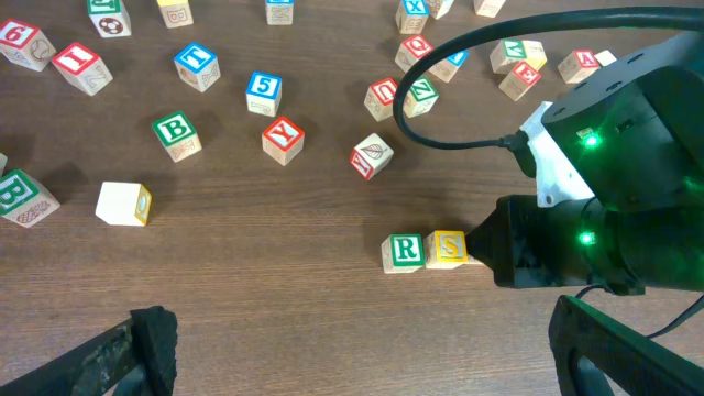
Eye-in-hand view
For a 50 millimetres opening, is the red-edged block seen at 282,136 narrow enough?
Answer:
yes
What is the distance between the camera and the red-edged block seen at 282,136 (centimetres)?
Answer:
34.5
